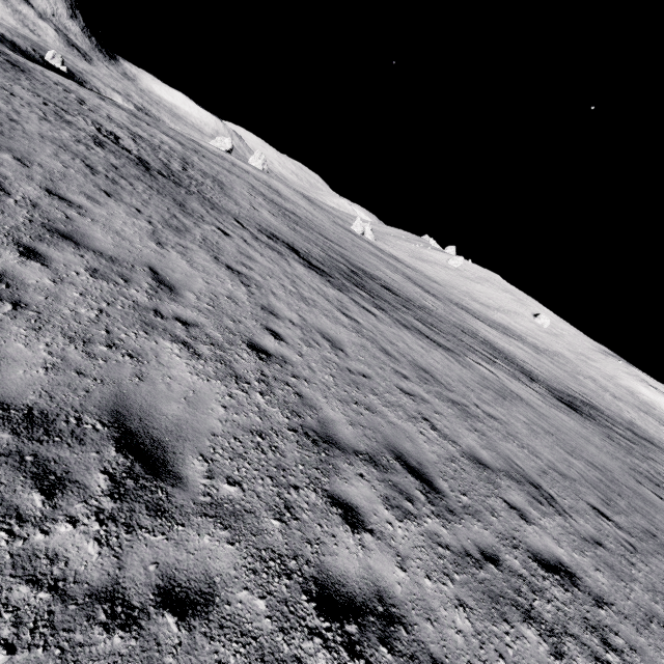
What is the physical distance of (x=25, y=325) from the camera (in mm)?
3746

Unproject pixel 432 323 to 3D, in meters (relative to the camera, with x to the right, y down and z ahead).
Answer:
(6.52, -0.57, 21.61)

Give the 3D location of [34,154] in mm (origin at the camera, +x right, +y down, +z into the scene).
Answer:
(-7757, -4643, 8664)

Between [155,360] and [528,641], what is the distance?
5545mm

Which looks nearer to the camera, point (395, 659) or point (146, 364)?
point (395, 659)

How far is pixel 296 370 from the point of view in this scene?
6.26 meters

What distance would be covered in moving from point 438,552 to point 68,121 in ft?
66.1

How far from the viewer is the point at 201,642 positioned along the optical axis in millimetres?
2246

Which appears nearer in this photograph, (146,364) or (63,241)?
(146,364)

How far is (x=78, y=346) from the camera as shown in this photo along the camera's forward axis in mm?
3912

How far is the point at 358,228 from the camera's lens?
68.9m

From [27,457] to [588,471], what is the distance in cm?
1427

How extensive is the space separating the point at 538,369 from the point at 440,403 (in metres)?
29.5

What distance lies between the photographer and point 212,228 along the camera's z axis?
1211 centimetres

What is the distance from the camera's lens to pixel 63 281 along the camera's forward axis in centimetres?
480

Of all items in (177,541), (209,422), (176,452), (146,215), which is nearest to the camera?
(177,541)

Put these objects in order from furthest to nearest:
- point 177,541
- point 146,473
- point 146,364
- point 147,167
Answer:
point 147,167 → point 146,364 → point 146,473 → point 177,541

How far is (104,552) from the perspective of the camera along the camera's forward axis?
2383 millimetres

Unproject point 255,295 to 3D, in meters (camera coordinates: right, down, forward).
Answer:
(-1.98, -0.95, 8.60)

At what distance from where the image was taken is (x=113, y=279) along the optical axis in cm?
558

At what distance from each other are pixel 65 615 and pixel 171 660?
70cm

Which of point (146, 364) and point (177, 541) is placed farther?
point (146, 364)

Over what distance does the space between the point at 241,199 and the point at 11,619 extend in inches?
985
